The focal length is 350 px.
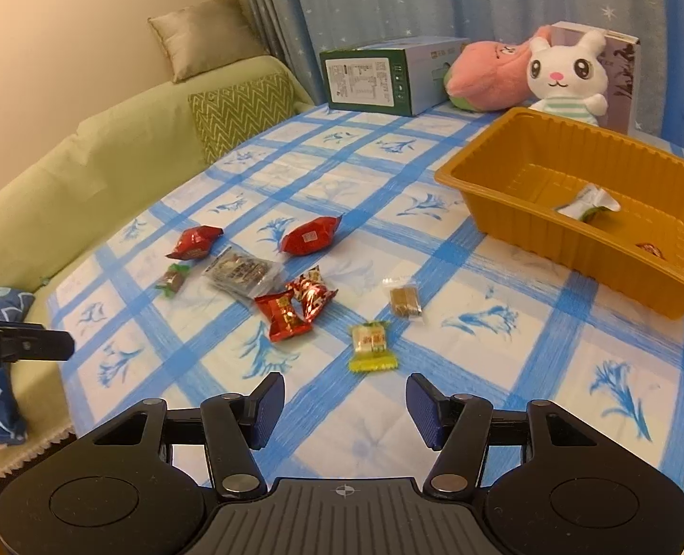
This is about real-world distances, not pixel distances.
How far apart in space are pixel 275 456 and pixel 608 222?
1.214ft

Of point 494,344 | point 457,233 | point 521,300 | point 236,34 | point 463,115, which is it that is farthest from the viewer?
point 236,34

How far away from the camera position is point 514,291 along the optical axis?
0.262 m

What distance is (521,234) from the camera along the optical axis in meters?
0.277

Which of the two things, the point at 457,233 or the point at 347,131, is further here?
the point at 347,131

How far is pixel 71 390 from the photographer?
0.886 feet

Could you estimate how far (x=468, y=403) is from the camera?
87 mm

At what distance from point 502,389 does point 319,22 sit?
145.4 cm

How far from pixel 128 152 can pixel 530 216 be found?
4.628ft

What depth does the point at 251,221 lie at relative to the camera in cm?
41.5

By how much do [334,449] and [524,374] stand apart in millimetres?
133

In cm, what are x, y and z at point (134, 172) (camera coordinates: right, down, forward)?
(-82.3, -42.8, 120.8)

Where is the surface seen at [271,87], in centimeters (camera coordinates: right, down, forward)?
(-27.6, -74.9, 124.3)

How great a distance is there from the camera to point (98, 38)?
3.385ft

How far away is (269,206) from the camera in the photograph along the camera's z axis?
432 millimetres

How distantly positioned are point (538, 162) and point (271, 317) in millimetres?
359

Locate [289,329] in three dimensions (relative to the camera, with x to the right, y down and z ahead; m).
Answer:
(-0.040, 0.039, 0.268)

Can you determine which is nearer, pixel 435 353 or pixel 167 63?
pixel 435 353

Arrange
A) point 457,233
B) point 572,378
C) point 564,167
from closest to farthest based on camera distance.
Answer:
1. point 572,378
2. point 457,233
3. point 564,167

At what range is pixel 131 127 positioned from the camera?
112.6 centimetres

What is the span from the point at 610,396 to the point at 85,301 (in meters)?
0.552

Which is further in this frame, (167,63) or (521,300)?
(167,63)

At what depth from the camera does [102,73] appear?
111.3cm
